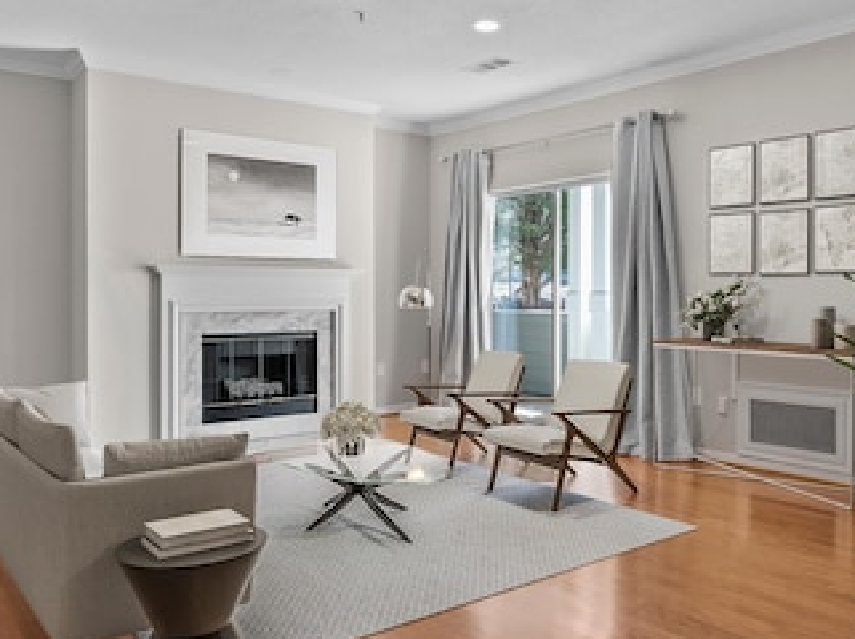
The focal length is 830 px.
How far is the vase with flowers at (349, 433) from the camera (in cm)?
409.8
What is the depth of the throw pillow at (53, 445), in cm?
263.1
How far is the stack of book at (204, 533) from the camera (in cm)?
247.7
